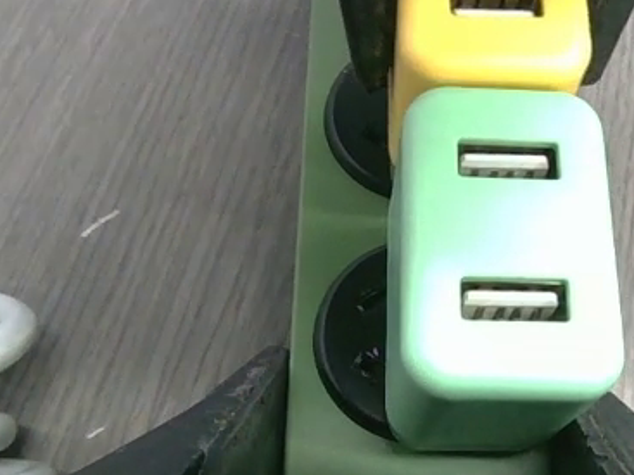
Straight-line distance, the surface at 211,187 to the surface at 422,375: 11.4 cm.
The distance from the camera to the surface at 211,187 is 18.5 cm.
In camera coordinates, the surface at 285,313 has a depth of 16.9 cm.
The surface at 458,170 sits 9.0 cm from the camera.
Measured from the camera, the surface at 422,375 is 7.9 cm away.
